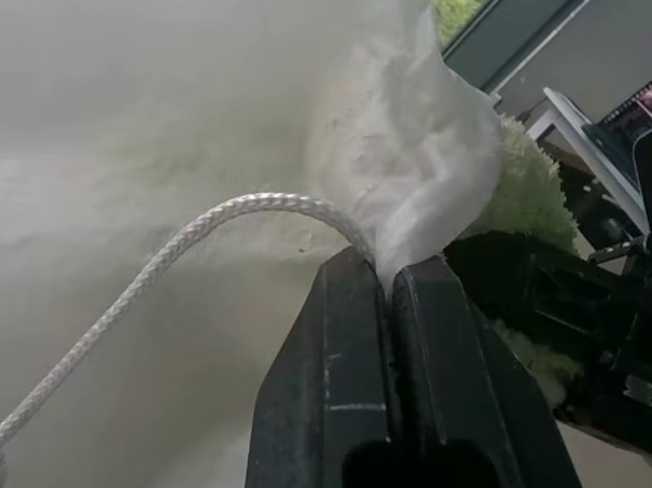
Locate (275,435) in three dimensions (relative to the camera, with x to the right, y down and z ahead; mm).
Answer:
(-5, 20, 62)

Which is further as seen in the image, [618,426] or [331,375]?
[618,426]

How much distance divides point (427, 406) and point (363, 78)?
0.068 metres

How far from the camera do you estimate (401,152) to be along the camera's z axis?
0.097 meters

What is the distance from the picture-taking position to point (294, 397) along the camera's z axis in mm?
65

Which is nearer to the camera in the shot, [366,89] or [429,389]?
[429,389]

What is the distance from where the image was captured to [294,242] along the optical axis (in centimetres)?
11.2

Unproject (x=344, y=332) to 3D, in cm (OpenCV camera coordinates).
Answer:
(0.2, 1.0, 7.0)

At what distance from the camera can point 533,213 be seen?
0.491 feet

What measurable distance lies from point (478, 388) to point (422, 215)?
0.106 feet

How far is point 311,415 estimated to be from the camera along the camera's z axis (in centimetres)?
6.2

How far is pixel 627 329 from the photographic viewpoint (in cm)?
14.7

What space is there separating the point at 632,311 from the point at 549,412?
0.324 ft

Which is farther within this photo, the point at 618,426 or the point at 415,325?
the point at 618,426

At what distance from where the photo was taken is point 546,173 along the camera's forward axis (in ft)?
0.498

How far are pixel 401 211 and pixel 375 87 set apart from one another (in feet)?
0.095

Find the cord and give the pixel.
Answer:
(137,286)

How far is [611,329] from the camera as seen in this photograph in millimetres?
148
